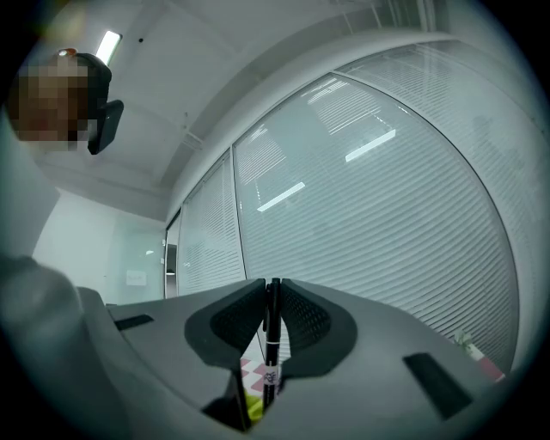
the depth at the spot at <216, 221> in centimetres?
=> Approximately 90.5 cm.
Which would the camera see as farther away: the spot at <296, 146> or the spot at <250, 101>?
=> The spot at <250, 101>.
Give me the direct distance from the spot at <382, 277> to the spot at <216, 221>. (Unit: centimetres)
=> Approximately 98.0 cm.
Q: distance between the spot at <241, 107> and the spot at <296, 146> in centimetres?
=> Approximately 127.6 cm.
